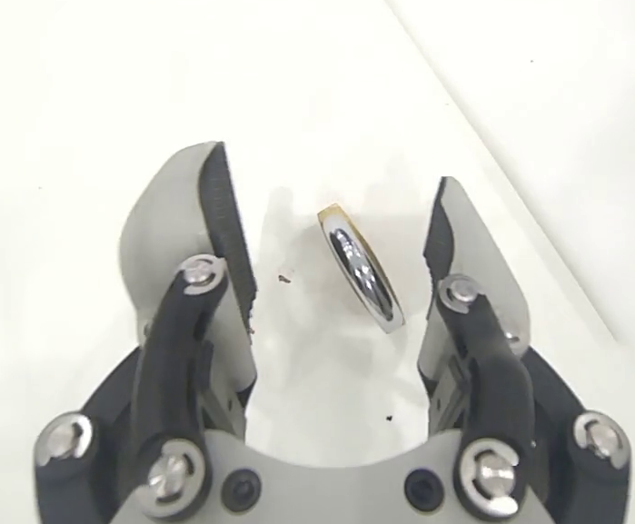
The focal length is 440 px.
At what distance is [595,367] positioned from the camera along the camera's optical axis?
0.175m

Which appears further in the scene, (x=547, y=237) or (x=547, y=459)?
(x=547, y=237)

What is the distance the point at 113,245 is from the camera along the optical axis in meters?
0.185

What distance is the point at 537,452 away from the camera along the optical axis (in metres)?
0.074

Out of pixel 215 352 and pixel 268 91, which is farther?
pixel 268 91

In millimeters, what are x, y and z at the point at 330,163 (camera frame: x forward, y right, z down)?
(175, 5, -40)

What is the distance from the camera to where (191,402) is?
0.246 ft

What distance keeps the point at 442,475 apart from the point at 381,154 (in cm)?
13.0

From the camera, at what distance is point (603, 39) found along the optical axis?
0.526ft

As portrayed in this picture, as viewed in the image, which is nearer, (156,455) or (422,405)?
(156,455)

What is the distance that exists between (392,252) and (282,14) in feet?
0.362

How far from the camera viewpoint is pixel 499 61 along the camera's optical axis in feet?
0.541

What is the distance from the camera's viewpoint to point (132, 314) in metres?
0.187

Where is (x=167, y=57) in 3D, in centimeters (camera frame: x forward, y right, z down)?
(17.6, -6.5, -8.6)

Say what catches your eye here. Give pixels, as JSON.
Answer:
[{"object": "shiny chrome brass-edged lock", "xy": [360, 264]}]

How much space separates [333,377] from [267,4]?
158 millimetres

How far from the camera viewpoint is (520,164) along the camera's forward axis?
16.9 cm

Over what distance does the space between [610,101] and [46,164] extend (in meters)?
0.240
